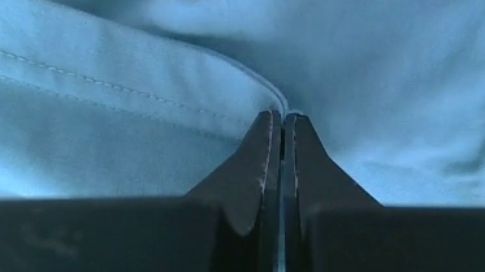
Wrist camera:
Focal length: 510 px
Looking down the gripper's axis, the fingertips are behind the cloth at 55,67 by 1.3 centimeters.
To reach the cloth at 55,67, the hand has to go left.
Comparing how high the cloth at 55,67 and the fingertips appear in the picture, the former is higher.
